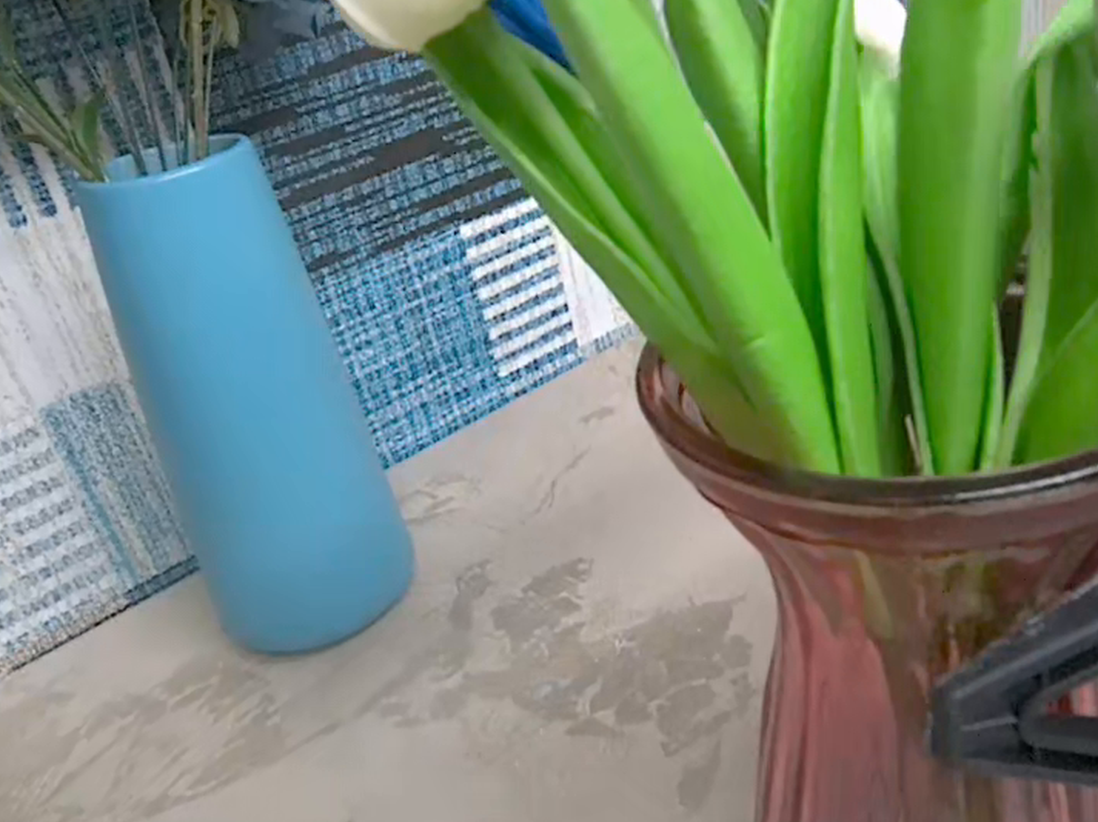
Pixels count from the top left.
If a crop mistakenly cut the vase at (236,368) out of the photo, which half was kept, right or left?

right

Sorting the image centre and the vase by x ascending, which comes first, the object or the centre?

the object

